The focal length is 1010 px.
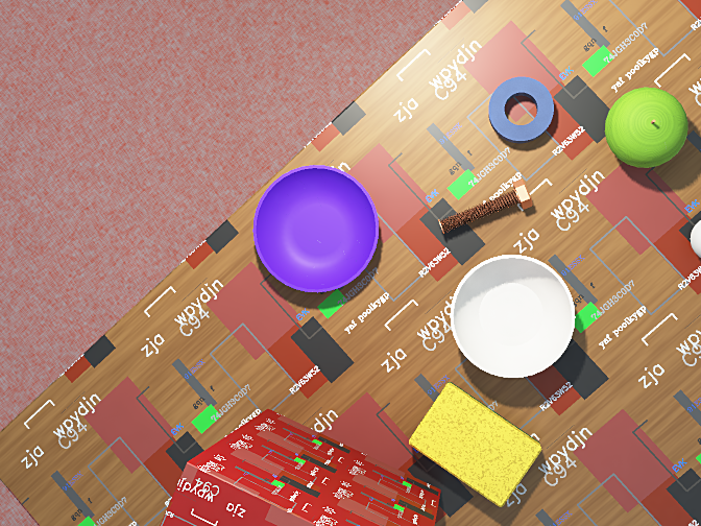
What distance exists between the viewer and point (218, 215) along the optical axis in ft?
6.147

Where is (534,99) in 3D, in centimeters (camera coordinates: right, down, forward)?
(17.9, -15.8, 98.2)

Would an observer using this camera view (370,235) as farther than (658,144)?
Yes

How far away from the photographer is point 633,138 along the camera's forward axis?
923mm

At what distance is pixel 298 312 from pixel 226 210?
0.876m

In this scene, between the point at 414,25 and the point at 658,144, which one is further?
the point at 414,25

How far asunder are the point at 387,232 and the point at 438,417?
0.625ft

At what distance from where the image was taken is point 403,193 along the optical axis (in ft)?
3.326

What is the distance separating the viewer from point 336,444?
1.006 m

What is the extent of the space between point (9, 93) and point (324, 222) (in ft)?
3.731

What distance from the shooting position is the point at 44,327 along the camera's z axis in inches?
75.45

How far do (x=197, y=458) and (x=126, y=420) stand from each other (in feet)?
1.008

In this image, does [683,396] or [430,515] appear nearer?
[430,515]

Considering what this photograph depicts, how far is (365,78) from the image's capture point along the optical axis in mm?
1839

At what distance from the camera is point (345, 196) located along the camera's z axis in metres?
1.013

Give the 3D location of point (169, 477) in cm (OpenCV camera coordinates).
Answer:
(-18.7, 22.1, 104.4)

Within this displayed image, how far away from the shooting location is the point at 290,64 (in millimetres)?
1857
